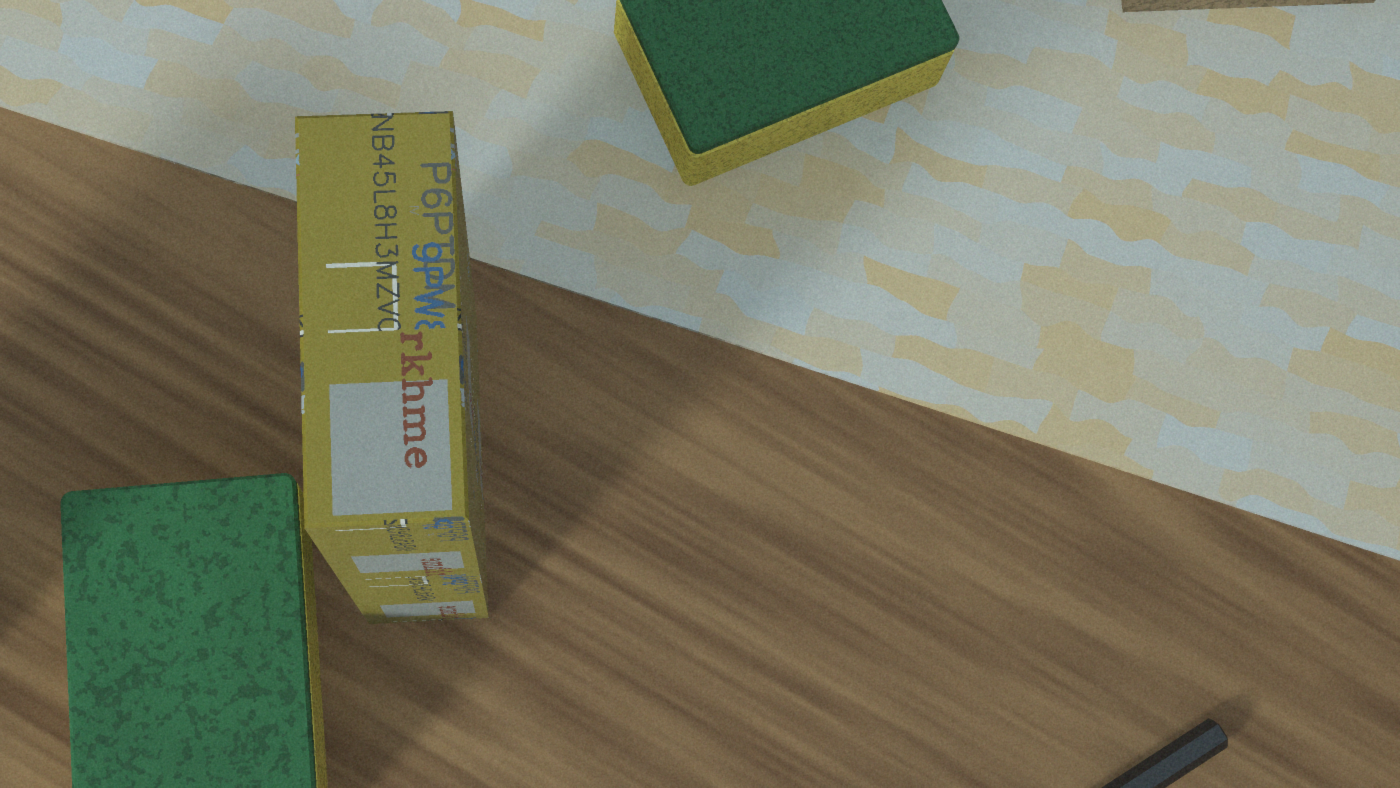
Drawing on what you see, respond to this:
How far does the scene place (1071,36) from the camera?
690 mm

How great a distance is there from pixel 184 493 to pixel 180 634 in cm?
3.8

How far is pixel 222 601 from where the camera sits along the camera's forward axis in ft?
1.960

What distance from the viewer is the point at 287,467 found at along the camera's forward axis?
25.43 inches

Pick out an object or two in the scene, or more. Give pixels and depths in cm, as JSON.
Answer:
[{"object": "box", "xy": [390, 365], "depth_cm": 47.1}]

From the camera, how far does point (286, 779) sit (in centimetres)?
58.9

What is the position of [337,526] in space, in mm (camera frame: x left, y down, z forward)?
(76, 28, 463)

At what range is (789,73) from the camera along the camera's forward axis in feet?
2.104

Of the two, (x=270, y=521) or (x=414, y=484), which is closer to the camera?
(x=414, y=484)

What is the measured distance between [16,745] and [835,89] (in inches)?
11.73

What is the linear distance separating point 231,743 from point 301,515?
0.216ft

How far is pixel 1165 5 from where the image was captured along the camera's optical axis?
68.9 centimetres

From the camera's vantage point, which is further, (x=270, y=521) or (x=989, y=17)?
(x=989, y=17)

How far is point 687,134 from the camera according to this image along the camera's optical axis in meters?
0.636

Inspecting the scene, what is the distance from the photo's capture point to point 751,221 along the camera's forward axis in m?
0.670

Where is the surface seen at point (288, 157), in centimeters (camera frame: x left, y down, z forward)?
(12.3, -7.1, 66.4)

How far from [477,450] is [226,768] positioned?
108 mm

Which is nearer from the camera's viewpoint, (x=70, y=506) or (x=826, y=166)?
(x=70, y=506)
